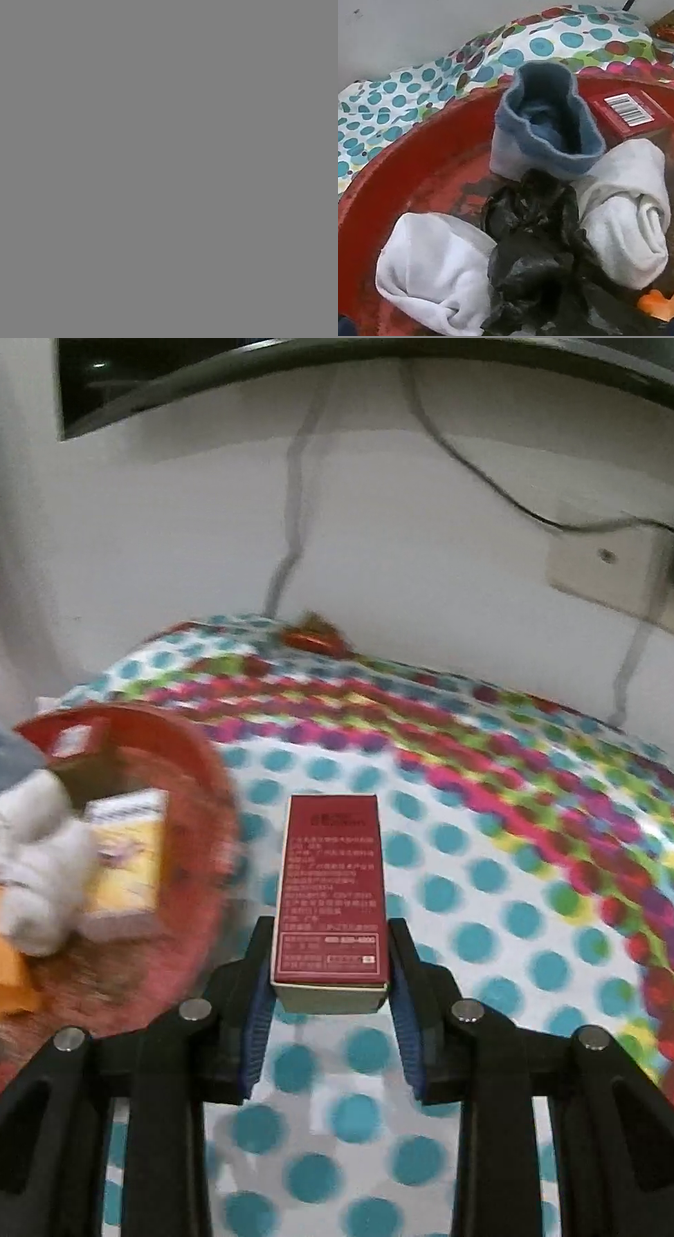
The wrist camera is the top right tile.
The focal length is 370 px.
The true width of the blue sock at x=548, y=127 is 5 cm.
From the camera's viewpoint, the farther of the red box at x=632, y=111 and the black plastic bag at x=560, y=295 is the red box.
